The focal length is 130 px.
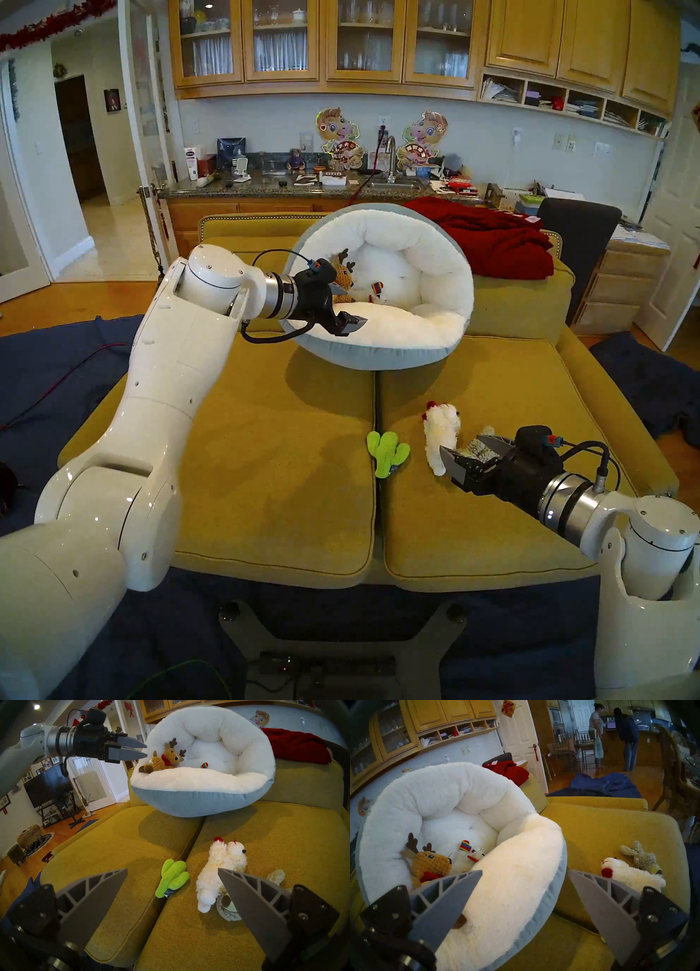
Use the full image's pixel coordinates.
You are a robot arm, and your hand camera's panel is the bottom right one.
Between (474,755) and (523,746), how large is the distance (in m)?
0.894

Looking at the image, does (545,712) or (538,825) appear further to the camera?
(545,712)

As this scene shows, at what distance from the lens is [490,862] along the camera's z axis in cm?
24.9

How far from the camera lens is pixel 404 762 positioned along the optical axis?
1241 millimetres

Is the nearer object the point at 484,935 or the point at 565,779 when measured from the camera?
the point at 484,935

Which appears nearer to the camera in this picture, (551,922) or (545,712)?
(551,922)

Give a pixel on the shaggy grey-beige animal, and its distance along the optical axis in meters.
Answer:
(640, 856), 0.322 meters

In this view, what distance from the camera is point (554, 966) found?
229 mm

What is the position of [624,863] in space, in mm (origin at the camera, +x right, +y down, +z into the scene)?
(259, 71, 318)

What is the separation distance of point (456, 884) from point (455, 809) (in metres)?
0.379

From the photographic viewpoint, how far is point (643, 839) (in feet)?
1.342

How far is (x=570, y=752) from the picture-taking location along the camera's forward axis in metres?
2.742

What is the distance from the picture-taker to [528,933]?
0.181 meters

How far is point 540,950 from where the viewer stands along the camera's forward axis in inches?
10.36

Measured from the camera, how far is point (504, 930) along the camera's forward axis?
16.2cm

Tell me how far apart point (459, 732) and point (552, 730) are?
7.286ft

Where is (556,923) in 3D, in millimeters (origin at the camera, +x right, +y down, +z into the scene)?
(80, 224, 317)

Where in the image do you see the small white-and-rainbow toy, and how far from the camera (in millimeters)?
[473, 853], 362 millimeters

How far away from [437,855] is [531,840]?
18.8cm
